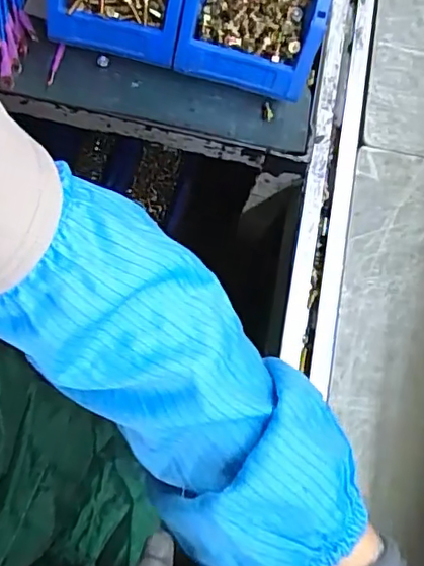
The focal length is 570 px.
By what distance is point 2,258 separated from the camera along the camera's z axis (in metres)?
0.240

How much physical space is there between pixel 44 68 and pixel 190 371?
30.1cm

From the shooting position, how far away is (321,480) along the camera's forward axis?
0.990ft

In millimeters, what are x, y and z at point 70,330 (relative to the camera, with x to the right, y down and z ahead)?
(-66, 20, 266)

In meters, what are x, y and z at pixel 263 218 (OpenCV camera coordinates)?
(0.054, -0.072, 0.607)

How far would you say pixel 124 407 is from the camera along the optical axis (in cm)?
30.5

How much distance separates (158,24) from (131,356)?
0.276 metres

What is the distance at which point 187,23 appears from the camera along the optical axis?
16.43 inches

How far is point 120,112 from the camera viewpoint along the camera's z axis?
451 mm

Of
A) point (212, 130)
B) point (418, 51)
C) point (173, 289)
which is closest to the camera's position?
point (173, 289)

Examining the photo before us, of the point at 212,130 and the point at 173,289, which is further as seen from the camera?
the point at 212,130

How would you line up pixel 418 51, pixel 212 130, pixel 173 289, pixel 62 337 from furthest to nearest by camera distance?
pixel 418 51 > pixel 212 130 > pixel 173 289 > pixel 62 337

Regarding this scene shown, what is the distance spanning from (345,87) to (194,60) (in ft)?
0.492

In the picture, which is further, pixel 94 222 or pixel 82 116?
pixel 82 116

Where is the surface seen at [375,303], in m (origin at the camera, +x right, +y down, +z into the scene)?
(0.129, 0.013, 0.465)

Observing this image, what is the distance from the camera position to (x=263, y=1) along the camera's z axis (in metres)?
0.427

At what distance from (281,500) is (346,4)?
1.427 feet

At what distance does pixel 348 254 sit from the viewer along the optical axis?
1.541 ft

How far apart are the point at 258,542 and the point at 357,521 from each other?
0.193 feet

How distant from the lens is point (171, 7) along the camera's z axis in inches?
16.17

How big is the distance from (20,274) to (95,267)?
0.034 meters

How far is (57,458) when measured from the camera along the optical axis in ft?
1.622

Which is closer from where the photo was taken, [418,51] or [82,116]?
[82,116]
